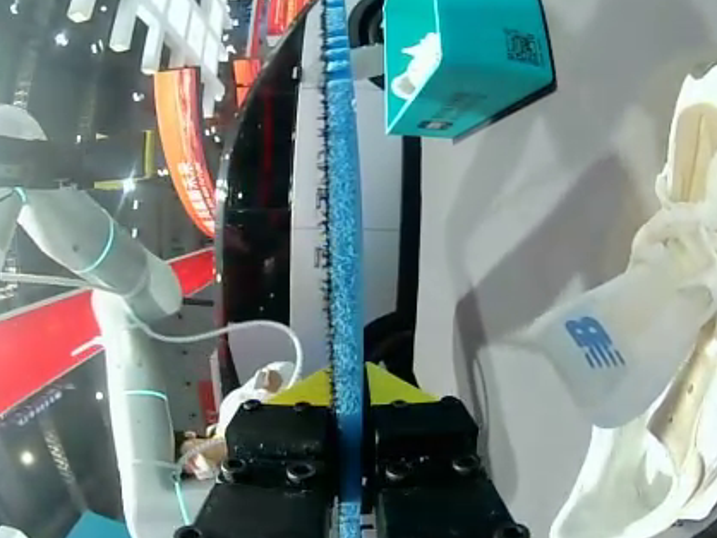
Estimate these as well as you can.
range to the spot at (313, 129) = 251 centimeters
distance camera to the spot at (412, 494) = 7 centimeters
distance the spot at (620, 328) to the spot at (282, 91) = 279 centimeters
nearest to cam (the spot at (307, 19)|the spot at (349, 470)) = the spot at (349, 470)
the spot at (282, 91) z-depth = 246 centimeters
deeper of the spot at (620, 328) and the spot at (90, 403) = the spot at (90, 403)
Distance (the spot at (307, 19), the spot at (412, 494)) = 307 centimeters
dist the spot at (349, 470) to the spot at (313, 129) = 267 centimeters
